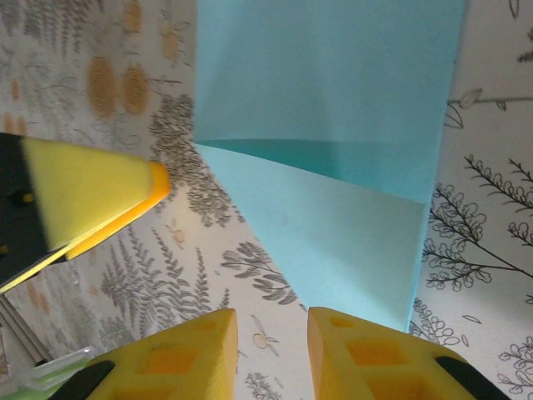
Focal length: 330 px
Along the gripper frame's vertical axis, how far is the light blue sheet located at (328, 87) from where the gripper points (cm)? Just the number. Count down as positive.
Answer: -5.9
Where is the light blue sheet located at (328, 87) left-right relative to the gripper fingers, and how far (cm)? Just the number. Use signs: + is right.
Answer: 2.1
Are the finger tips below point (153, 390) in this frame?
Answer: no
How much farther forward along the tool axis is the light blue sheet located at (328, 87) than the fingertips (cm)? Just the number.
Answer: 5.3
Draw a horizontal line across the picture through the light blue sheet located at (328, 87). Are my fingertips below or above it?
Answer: below
